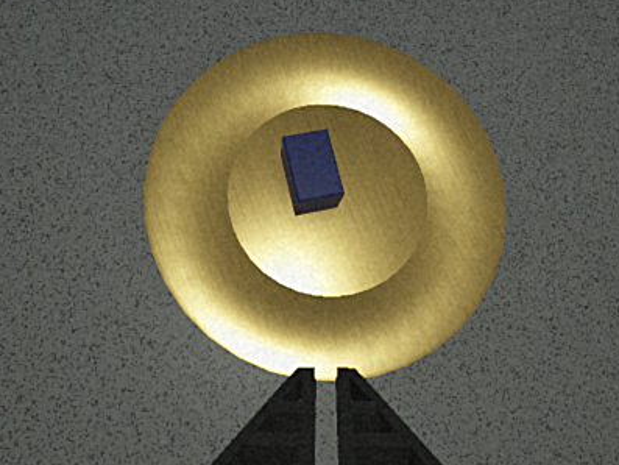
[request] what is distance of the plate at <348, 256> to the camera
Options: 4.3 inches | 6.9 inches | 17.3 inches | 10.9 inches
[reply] 10.9 inches
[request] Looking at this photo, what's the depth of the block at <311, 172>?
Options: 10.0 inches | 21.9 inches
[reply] 10.0 inches
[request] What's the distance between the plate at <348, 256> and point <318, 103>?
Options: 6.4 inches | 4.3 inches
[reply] 4.3 inches
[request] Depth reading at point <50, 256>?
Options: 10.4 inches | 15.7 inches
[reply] 10.4 inches
